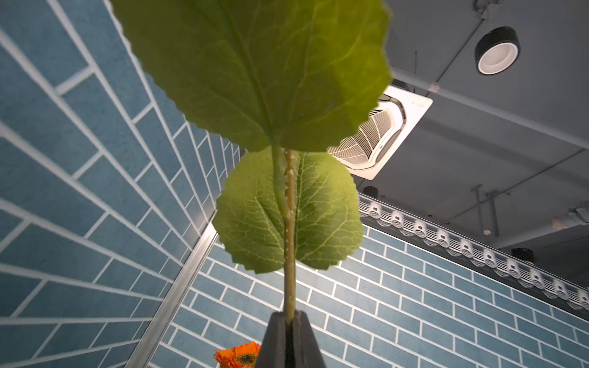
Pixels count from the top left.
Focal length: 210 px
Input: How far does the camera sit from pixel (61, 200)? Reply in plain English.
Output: Looks like 0.204 m.
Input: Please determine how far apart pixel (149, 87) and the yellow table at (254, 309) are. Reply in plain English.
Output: I can't find the yellow table in this picture.
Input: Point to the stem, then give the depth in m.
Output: (289, 287), 0.089 m
